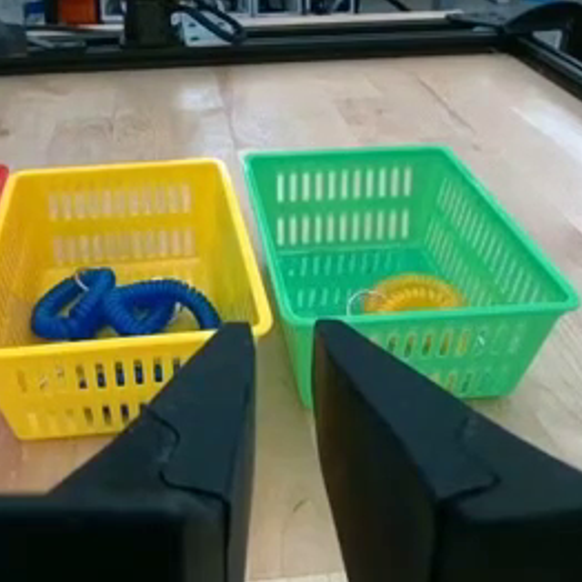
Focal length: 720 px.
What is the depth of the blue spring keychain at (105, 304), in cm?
32.8
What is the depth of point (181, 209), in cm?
37.9
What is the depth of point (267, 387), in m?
0.307
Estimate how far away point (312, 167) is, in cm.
37.9
